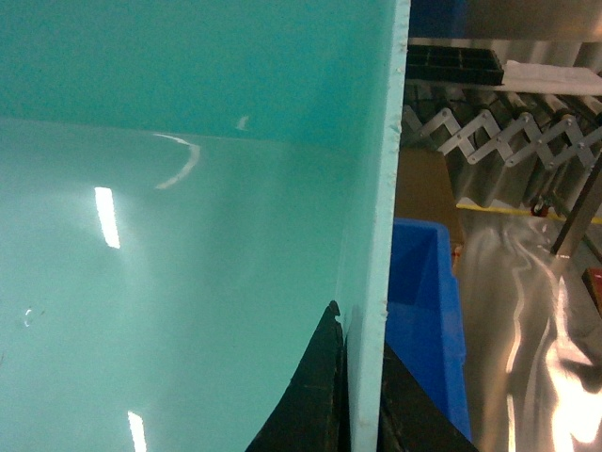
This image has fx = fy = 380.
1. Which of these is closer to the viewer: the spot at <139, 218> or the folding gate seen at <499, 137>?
spot at <139, 218>
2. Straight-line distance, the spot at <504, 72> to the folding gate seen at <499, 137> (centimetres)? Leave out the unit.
34.2
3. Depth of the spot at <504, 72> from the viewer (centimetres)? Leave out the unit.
145.7
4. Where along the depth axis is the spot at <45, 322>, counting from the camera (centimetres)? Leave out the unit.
17.4
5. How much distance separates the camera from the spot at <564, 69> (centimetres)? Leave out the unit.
150.5
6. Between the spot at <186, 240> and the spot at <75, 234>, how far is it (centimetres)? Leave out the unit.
5.8
